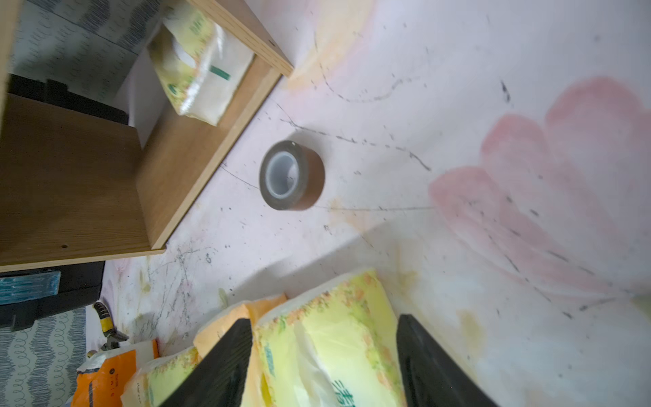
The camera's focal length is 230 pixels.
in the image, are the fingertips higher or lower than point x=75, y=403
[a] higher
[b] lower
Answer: a
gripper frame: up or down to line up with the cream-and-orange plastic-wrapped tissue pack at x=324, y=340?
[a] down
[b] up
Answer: a
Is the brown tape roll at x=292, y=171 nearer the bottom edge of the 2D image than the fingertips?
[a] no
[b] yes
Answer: a
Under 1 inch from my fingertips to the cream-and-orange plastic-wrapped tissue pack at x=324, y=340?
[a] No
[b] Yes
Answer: a
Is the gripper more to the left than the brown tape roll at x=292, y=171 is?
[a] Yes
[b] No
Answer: b
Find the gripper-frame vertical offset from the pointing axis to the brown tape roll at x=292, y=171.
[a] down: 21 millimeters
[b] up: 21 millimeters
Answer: b
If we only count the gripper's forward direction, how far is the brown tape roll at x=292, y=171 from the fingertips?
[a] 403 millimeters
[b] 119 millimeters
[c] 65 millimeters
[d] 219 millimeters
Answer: b
